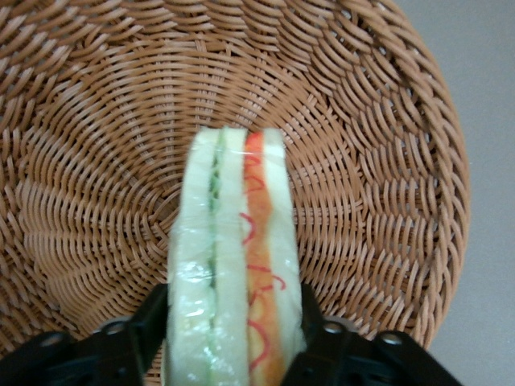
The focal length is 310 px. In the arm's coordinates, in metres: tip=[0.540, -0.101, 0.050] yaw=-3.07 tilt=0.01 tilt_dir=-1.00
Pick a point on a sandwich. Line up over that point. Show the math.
Sandwich: at (235, 273)
Going straight down, the gripper lands at: (236, 297)
Offset right in the image ≈ 0.002 m
Offset up in the image ≈ 0.026 m
Image right, in the arm's axes = (cos(yaw), sin(yaw)) = (cos(-3.07), sin(-3.07)) = (-0.997, -0.072)
Image up, in the arm's axes = (-sin(yaw), cos(yaw)) = (0.072, -0.997)
Move = offset right × image right + offset up × image up = 0.002 × (-0.997, -0.072) + 0.026 × (0.072, -0.997) = (0.000, -0.026) m
Target = tip + move = (0.540, -0.101) + (0.000, -0.026) = (0.540, -0.127) m
Distance to move = √(0.000² + (-0.026)²) = 0.026 m
Already lined up (within 0.02 m)? 0.026 ≥ 0.02, so no
